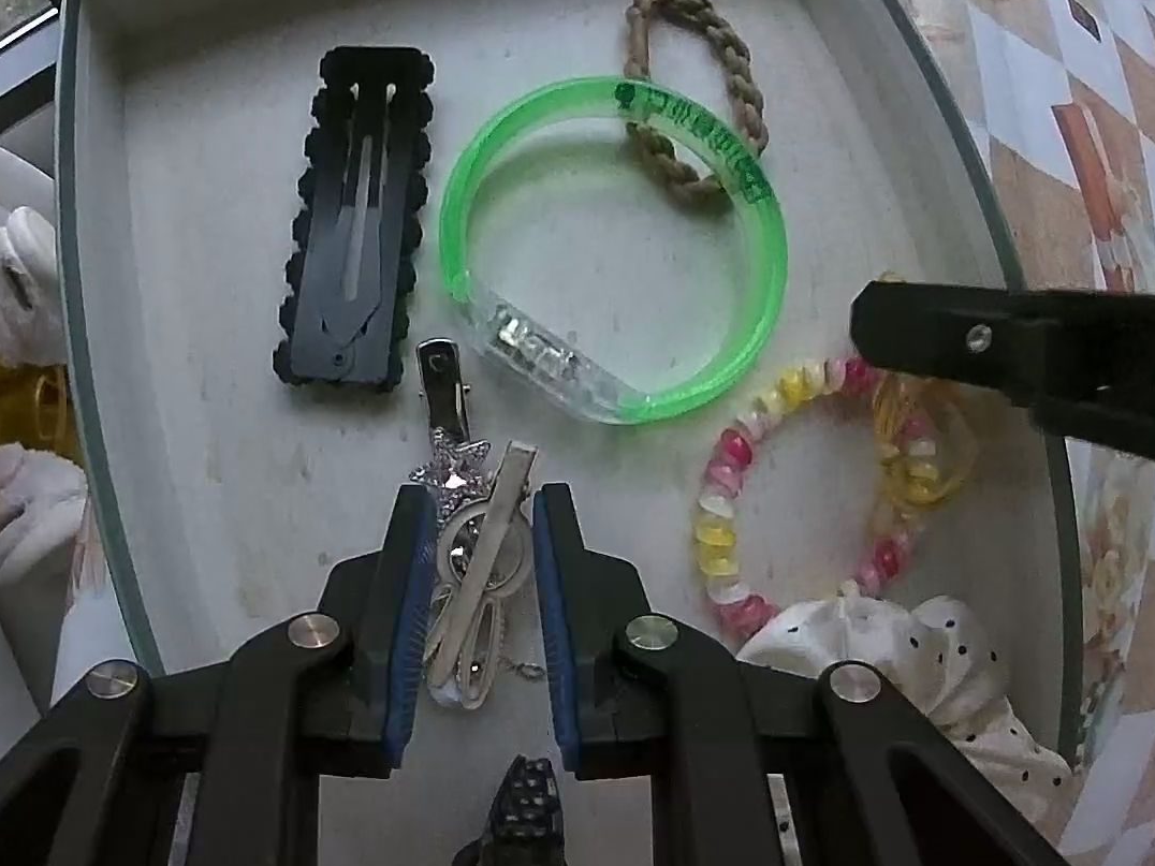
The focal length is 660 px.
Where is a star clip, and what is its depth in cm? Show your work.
Location: (447, 428)
Opposite edges: (436, 338), (455, 511)
Size in pixels = √((455 − 436)² + (511 − 338)²) = 174 px
True size ≈ 3.6 cm
Distance from the camera = focal length × true size ÷ size in pixels = 660 × 3.6 ÷ 174 = 13.7 cm
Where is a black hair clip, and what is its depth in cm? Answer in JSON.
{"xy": [362, 224], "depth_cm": 14.2}
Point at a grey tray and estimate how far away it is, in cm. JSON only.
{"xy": [179, 245], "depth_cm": 14.6}
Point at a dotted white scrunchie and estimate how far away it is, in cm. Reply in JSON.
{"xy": [908, 663], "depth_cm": 10.7}
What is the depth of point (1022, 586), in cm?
13.2
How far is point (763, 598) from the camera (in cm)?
13.7
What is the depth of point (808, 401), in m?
0.148
